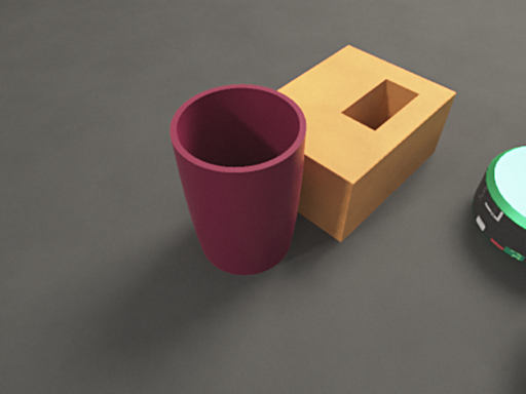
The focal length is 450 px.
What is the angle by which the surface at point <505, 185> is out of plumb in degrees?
approx. 90 degrees
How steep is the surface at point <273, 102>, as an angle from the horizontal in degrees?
approx. 90 degrees
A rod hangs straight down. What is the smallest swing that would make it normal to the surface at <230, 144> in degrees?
approx. 88 degrees
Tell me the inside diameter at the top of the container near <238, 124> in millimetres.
approx. 63 millimetres
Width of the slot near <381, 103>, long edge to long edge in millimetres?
approx. 28 millimetres
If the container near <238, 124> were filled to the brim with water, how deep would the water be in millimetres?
approx. 89 millimetres
